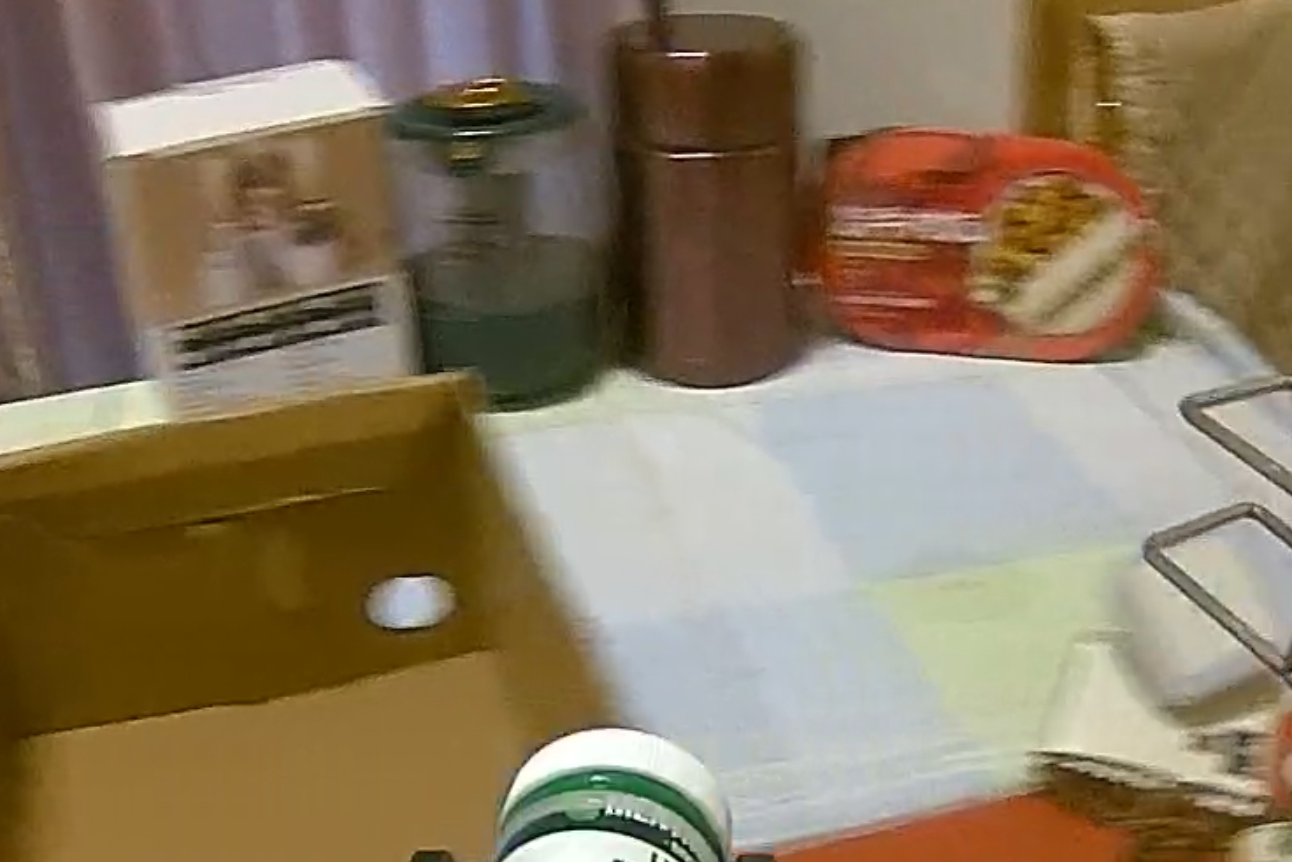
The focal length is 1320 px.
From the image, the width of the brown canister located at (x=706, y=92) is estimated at 9.6 cm.
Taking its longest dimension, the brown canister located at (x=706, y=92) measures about 20.5 cm.
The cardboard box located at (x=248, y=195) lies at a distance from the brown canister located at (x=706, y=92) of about 23.8 cm.
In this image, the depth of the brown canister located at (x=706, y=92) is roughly 64.7 cm.
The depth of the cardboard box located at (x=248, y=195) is 59.3 cm.
